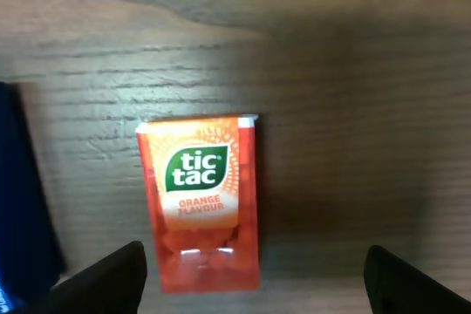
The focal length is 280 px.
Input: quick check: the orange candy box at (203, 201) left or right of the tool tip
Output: left
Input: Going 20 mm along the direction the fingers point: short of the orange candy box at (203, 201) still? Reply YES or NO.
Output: NO
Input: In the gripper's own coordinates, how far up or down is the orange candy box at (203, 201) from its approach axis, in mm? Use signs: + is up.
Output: 18
